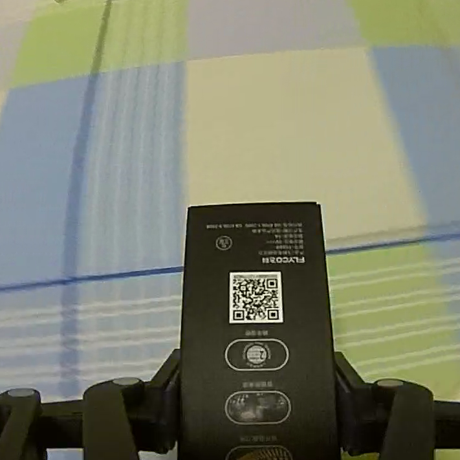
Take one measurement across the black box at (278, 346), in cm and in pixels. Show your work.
True span: about 3.5 cm
Endpoints: (181, 346), (332, 346)
Span in pixels = 332 - 181 = 151 px
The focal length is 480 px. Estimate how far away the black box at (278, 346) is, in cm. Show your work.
Depth = focal length * true span / span in pixels = 480 * 3.5 / 151 = 11.1 cm
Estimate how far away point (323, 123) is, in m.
0.33
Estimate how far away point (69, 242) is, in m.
0.29
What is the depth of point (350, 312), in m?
0.27
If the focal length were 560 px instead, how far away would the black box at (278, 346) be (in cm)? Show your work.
Depth = focal length * true span / span in pixels = 560 * 3.5 / 151 = 13.0 cm
